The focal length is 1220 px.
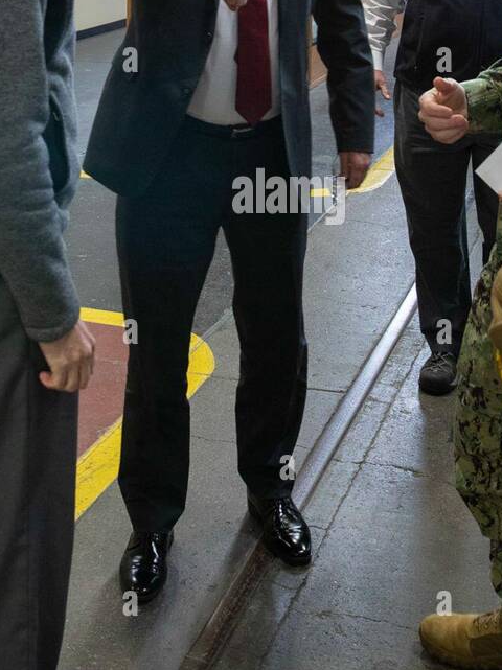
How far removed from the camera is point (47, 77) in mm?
2048

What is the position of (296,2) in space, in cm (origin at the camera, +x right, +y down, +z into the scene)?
(12, -88, 315)

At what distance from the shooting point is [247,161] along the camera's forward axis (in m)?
3.18

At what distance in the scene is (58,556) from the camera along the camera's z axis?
228 cm

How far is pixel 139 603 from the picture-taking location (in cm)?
329

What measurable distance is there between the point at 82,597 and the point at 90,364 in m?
1.31

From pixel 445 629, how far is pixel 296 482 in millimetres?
1028

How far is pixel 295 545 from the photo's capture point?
3.52 m

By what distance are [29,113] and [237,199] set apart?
130 cm

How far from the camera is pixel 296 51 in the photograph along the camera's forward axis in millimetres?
3176

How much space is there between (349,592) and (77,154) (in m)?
1.69

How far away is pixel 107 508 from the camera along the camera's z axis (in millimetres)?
3823

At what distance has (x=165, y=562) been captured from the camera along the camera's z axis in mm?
3416

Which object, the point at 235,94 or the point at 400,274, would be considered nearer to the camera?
the point at 235,94

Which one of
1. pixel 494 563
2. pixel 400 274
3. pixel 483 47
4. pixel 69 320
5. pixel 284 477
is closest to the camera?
pixel 69 320

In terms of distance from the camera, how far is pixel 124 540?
364 centimetres

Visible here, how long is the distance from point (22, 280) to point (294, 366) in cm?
154

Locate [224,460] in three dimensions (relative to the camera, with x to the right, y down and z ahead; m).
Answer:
(-0.09, 0.42, 4.17)

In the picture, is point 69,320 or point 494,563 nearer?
point 69,320

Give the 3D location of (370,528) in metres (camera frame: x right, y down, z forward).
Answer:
(0.37, 0.59, 3.76)

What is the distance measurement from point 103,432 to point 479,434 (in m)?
2.01

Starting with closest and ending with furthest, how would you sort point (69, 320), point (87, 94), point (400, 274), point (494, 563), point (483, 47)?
1. point (69, 320)
2. point (494, 563)
3. point (483, 47)
4. point (400, 274)
5. point (87, 94)

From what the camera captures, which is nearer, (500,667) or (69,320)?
(69,320)
